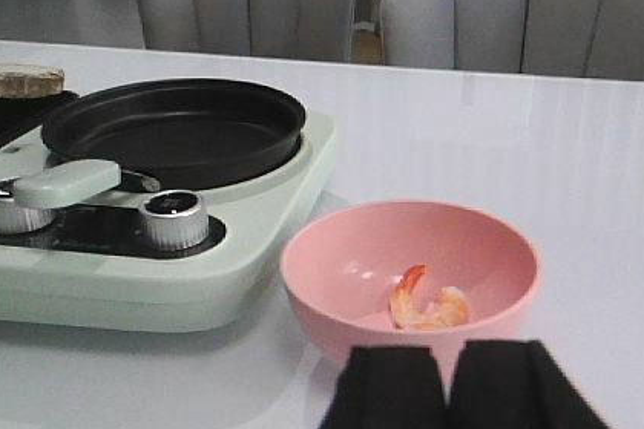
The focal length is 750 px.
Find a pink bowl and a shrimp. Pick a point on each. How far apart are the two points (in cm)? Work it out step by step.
Pink bowl: pixel (344, 265), depth ≈ 42.3 cm
Shrimp: pixel (445, 311), depth ≈ 41.4 cm
Difference across the image ≈ 6.2 cm
Depth difference = 42.3 - 41.4 = 0.9 cm
Distance = √(difference across the image² + depth difference²) = √(6.2² + 0.9²) = 6.3 cm
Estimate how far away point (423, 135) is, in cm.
70.3
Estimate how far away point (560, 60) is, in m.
1.302
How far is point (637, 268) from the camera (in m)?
0.501
